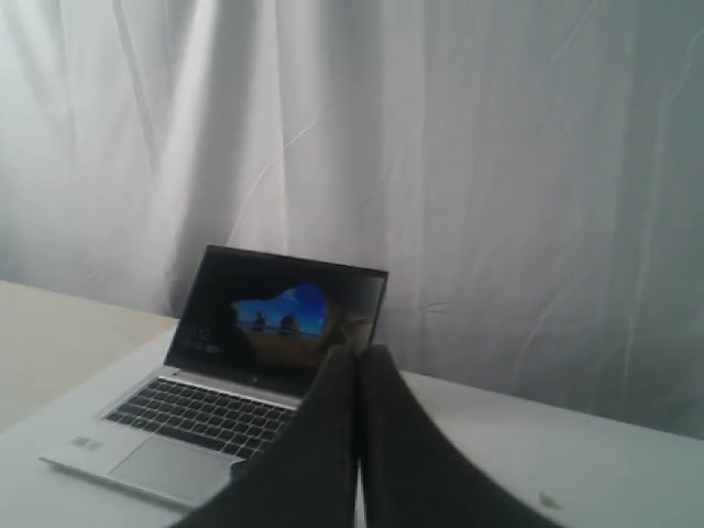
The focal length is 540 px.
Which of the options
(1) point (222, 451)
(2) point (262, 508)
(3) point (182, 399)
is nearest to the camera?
(2) point (262, 508)

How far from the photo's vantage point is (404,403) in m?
0.09

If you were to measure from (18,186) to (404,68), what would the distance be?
32.72 inches

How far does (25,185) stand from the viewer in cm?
110.1

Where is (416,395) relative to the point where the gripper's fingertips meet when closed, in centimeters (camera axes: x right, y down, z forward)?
(9.1, 18.7, 64.0)

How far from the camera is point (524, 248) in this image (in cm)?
79.4

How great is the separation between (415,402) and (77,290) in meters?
1.19

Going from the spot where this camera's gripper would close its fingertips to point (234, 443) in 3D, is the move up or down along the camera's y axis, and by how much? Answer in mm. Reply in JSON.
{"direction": "down", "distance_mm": 208}

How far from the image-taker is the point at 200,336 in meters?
0.79

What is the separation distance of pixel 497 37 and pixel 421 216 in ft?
0.88

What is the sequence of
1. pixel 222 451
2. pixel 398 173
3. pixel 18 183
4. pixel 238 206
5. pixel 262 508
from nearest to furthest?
pixel 262 508, pixel 222 451, pixel 398 173, pixel 238 206, pixel 18 183

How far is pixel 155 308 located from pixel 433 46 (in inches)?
28.11

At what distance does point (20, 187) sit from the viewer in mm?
1107

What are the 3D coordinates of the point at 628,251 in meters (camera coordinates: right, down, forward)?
(0.381, 0.016, 0.747)

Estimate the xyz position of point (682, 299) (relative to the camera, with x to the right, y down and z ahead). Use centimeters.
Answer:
(45.0, 8.2, 74.2)

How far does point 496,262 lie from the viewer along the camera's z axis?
81.4 cm

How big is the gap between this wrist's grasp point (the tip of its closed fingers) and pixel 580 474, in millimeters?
613

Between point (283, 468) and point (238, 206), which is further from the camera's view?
point (238, 206)

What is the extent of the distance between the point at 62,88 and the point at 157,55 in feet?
0.75

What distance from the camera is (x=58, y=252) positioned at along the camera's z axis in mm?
1120

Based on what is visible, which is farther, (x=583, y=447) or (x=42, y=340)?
(x=42, y=340)

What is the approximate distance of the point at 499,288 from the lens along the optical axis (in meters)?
0.82

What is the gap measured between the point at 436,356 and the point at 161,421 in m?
0.43

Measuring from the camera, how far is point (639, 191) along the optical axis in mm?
721

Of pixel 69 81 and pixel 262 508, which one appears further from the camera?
pixel 69 81

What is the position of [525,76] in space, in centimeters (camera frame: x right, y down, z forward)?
(23.3, -21.8, 72.6)

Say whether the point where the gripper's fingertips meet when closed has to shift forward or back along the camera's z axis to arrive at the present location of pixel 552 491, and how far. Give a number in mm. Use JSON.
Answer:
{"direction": "forward", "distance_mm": 477}
